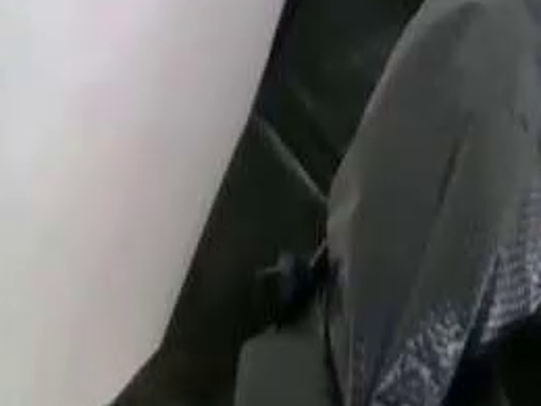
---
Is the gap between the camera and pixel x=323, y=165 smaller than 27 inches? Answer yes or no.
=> yes
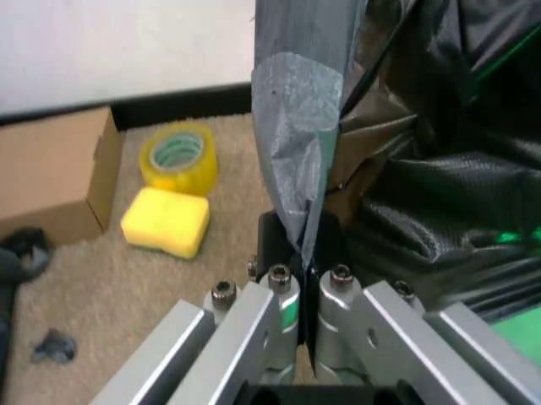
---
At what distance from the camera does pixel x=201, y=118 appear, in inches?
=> 21.9
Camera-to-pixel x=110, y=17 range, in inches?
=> 17.7
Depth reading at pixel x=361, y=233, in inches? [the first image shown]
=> 4.3
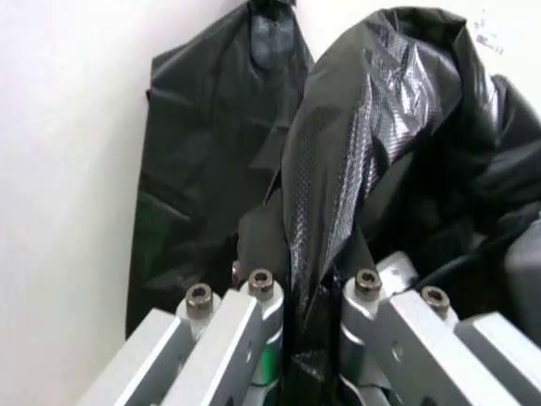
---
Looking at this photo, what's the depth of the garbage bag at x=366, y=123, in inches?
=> 4.1
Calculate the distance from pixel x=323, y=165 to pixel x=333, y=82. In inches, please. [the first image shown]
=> 1.3
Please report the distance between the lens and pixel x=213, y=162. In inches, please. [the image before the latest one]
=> 17.2
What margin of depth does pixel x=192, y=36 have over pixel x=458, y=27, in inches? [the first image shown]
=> 10.2
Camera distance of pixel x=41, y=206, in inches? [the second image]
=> 13.6
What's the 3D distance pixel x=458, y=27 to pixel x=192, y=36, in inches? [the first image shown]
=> 10.8
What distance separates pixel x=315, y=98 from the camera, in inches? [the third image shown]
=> 4.6
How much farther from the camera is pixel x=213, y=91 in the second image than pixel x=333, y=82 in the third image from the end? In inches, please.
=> 7.3
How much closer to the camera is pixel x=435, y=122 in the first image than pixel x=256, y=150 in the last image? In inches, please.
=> 11.9
